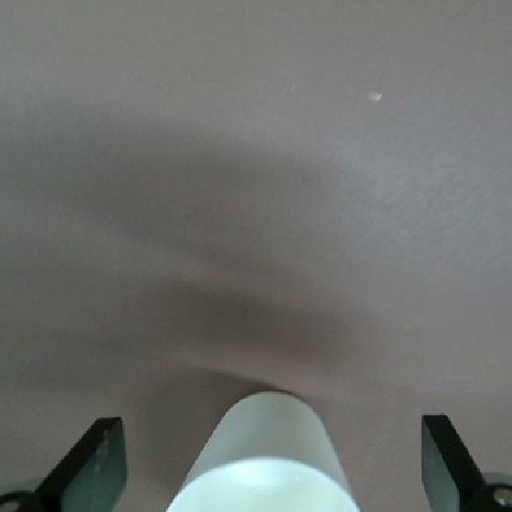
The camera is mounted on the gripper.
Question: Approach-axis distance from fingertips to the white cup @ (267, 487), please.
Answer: 0.084 m.

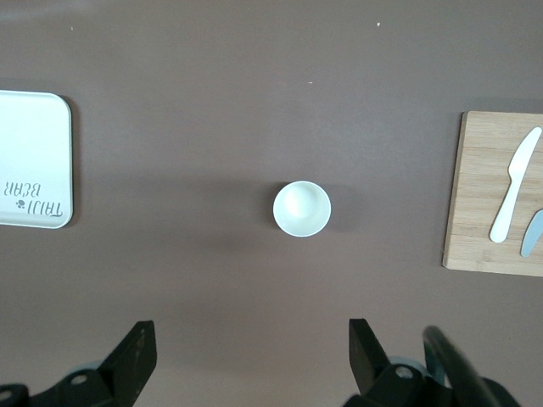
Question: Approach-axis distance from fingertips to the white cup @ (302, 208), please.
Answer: 0.356 m.

